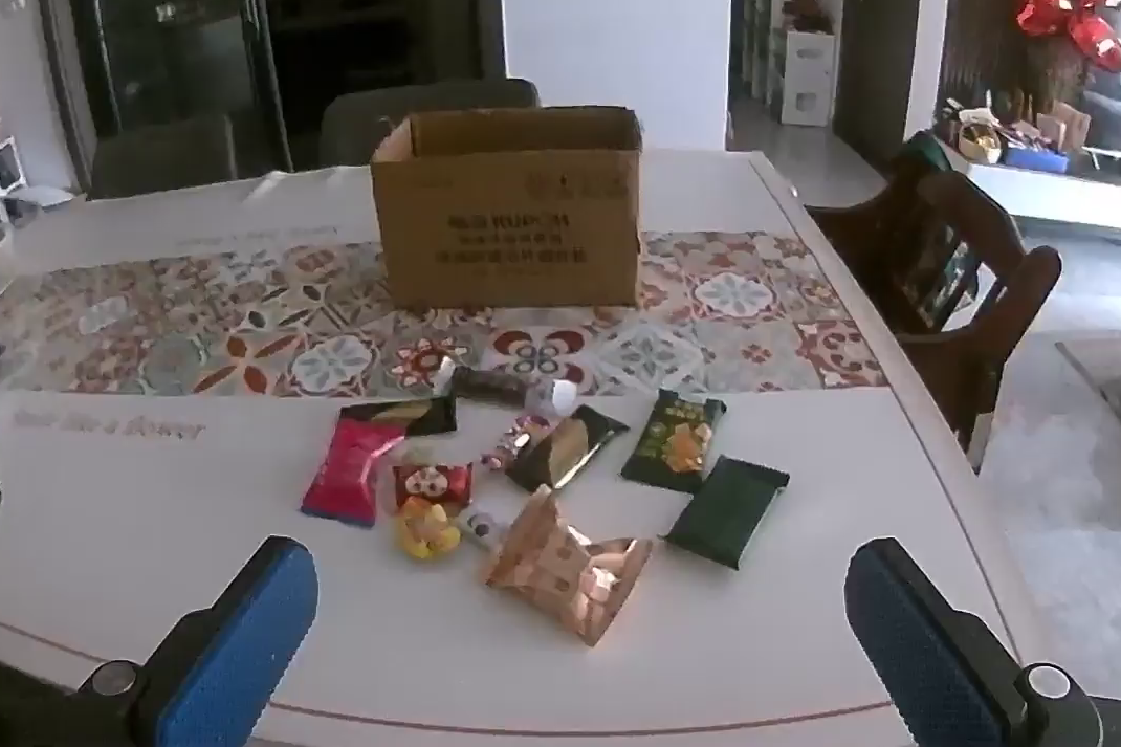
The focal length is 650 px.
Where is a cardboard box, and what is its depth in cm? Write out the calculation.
Location: (499, 206)
Edges: (376, 209), (638, 205)
Size in the image = sqrt((638 - 376)^2 + (209 - 205)^2) = 262 px
Actual size: about 22.3 cm
Distance from the camera = focal length * actual size / size in the image = 650 * 22.3 / 262 = 55.3 cm
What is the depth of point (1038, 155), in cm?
195.9
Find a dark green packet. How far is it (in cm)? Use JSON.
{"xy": [720, 519], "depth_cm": 36.8}
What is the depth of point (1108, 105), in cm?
207.6
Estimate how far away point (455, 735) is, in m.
0.271
